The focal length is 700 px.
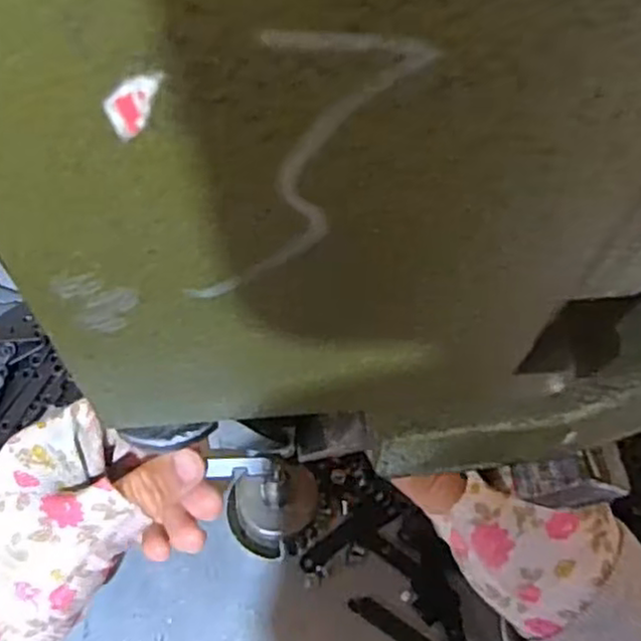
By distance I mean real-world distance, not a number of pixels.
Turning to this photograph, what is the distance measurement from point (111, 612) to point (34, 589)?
0.298ft

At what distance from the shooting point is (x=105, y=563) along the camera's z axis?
0.874 ft

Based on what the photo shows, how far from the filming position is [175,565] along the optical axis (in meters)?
0.347

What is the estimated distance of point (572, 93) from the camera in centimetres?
7.3

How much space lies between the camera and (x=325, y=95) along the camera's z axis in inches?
2.68

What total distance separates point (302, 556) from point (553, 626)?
126 millimetres

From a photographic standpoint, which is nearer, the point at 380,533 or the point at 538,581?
the point at 538,581

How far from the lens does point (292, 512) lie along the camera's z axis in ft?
1.150

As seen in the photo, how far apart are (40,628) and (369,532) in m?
0.164

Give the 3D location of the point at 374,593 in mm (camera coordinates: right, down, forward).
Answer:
(24, 130, 347)

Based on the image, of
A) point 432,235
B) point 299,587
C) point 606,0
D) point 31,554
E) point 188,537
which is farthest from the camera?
point 299,587

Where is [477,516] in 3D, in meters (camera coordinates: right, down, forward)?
(0.057, 0.073, 0.272)

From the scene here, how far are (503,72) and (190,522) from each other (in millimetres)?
268

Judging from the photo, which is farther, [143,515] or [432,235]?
[143,515]

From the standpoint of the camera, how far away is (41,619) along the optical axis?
0.256 m

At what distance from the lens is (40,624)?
0.257m

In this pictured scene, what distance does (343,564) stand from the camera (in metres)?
0.352

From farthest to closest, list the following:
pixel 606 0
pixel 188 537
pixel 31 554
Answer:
pixel 188 537 > pixel 31 554 > pixel 606 0

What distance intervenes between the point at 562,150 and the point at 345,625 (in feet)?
1.002

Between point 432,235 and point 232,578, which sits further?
point 232,578

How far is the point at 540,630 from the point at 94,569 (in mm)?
167

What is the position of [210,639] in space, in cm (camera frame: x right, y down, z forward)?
(-5.3, 14.9, 33.3)

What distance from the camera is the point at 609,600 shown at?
0.264 metres
